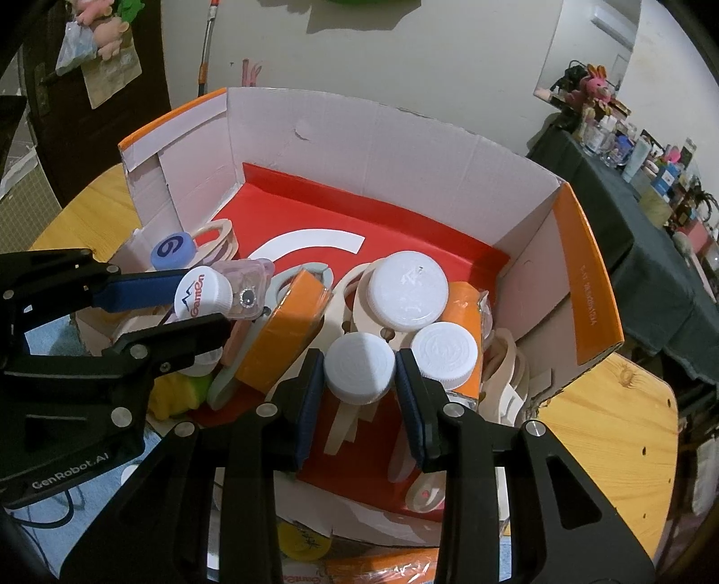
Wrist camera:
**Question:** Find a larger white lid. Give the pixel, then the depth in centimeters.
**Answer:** column 407, row 289, 12.9 cm

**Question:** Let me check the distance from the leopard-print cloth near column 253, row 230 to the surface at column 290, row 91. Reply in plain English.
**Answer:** I don't see a leopard-print cloth.

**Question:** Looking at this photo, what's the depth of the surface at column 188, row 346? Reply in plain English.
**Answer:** The distance between the lens and the surface at column 188, row 346 is 9.2 cm.

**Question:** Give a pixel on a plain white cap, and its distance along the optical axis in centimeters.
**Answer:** column 360, row 365, 11.2 cm

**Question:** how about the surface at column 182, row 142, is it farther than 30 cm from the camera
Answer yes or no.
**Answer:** no

